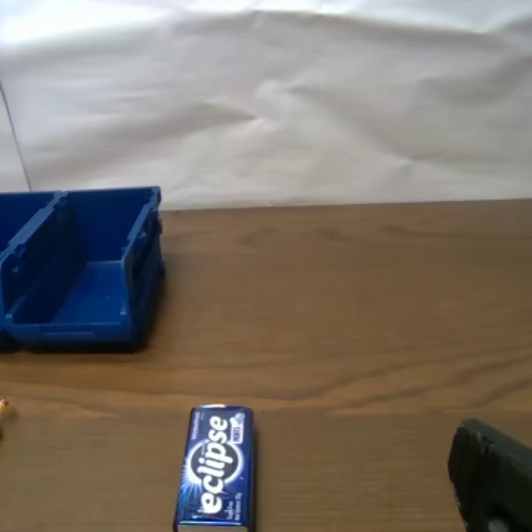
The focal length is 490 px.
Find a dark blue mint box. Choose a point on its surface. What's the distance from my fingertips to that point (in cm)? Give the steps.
Where the fingertips would meet: pixel (226, 419), depth ≈ 9.9 cm
Dark blue mint box: pixel (216, 492), depth ≈ 24.6 cm
Ahead = object depth - fingertip depth = 24.6 - 9.9 = 14.7 cm
Right of the fingertips ≈ -0.4 cm
Down from the fingertips ≈ 8.3 cm
Total distance = √(ahead² + right² + down²) = √(14.7² + (-0.4)² + 8.3²) = 16.9 cm
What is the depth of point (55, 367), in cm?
37.4
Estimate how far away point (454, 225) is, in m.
0.540
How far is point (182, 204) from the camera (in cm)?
61.2
